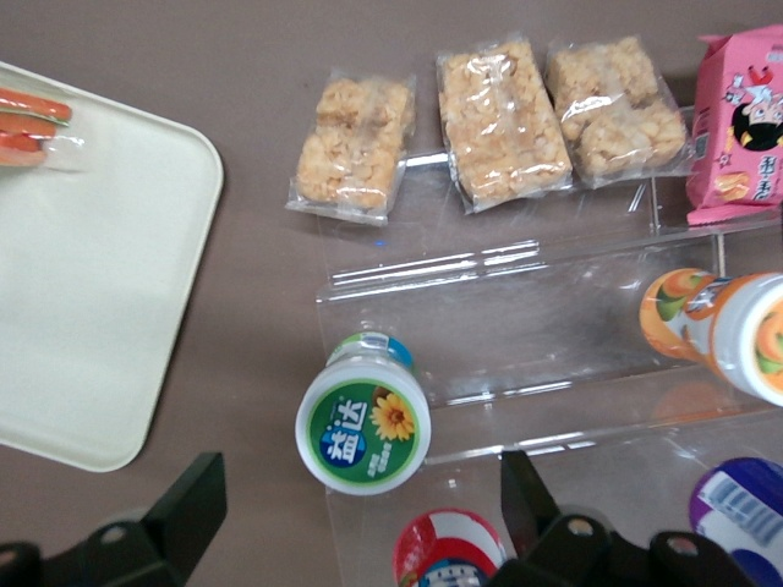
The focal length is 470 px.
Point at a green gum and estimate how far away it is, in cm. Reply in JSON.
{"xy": [362, 432], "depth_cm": 18.9}
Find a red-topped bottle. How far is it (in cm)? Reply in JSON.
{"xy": [449, 553], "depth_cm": 18.5}
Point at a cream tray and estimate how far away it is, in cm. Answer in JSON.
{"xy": [85, 280], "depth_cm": 35.0}
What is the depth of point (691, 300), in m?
0.23
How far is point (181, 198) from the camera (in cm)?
34.6
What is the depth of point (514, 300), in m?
0.35
